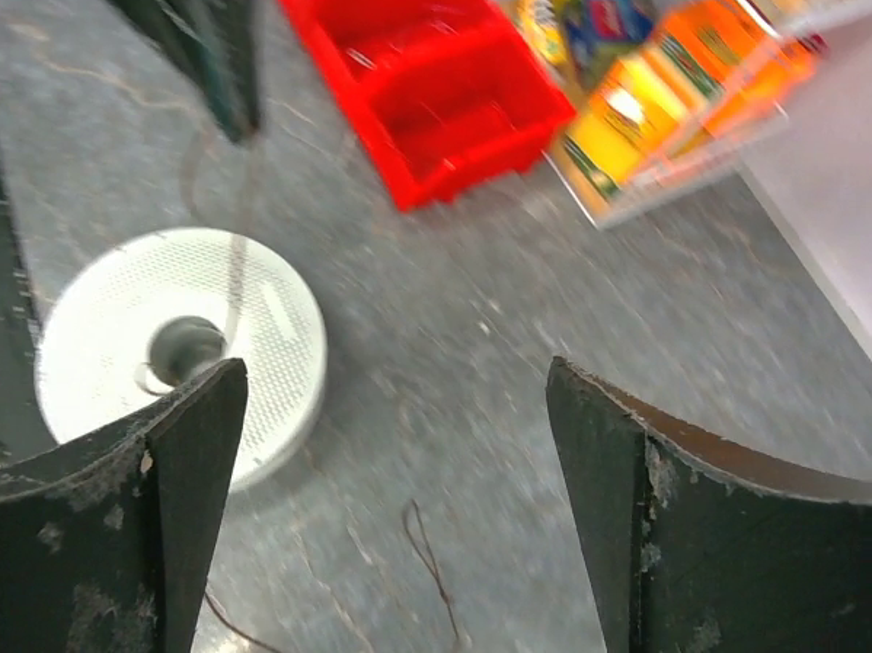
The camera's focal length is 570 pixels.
whats the distance to the white perforated spool from the gripper fingers

333 millimeters

